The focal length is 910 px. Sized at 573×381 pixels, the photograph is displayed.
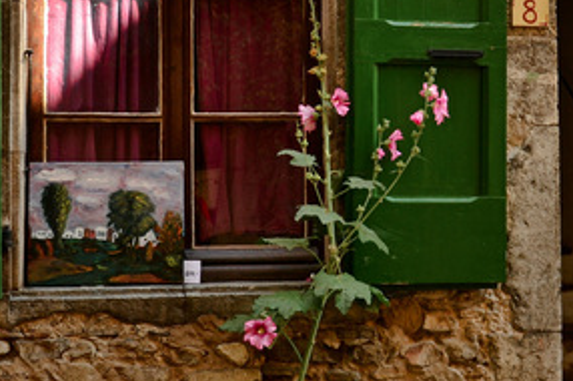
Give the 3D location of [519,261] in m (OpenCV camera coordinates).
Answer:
(0.86, 0.26, 3.34)

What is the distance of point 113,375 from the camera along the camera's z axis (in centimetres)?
325

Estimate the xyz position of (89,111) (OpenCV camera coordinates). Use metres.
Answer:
(-0.74, -0.30, 3.41)

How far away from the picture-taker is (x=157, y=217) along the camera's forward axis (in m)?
3.35

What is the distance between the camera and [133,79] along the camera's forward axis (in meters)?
3.42

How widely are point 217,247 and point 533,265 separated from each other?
3.87 feet

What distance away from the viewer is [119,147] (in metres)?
3.42

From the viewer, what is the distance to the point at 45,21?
134 inches

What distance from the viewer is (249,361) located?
3267mm

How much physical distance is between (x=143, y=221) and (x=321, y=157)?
2.29 ft

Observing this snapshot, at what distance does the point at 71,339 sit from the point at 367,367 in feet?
3.45

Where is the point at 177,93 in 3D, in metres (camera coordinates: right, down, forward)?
(-0.41, -0.37, 3.42)

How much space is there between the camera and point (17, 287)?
3.30 meters

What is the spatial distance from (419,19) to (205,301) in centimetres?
127

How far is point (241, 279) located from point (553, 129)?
4.24 feet

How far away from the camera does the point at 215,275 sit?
3380 mm

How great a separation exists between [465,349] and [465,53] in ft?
3.53

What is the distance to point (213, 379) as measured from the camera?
10.7ft
